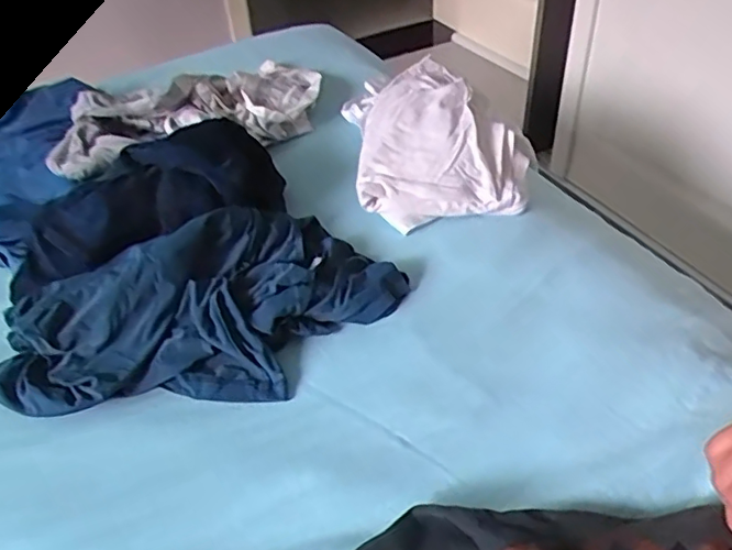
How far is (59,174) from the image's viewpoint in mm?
671

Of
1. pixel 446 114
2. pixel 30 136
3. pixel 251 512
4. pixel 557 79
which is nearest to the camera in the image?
pixel 251 512

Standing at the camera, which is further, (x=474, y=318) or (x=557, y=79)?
(x=557, y=79)

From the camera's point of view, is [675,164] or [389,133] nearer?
[389,133]

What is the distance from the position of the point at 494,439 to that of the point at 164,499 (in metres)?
0.240

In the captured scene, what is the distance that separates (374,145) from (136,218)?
254mm

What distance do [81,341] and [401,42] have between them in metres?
2.505

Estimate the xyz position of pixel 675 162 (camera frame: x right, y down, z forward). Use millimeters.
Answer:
(831, -303, 1734)

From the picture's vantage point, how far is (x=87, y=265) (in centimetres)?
56.5

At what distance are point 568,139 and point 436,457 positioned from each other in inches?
43.43

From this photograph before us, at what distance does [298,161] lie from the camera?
82.2 centimetres

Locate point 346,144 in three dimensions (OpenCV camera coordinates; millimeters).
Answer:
(-26, -178, 884)

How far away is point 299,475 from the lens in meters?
0.461

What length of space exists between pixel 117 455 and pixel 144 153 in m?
0.284

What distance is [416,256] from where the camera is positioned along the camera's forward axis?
2.022ft

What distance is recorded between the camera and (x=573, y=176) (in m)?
1.488

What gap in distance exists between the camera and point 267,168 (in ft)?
2.169

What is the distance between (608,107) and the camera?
56.69 inches

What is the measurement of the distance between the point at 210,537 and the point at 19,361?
0.228 metres

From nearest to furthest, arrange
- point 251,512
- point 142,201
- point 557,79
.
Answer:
1. point 251,512
2. point 142,201
3. point 557,79

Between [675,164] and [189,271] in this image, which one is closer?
[189,271]

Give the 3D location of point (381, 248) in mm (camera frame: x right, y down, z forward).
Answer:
(16, -26, 630)

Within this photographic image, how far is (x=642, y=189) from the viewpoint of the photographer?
67.03 inches
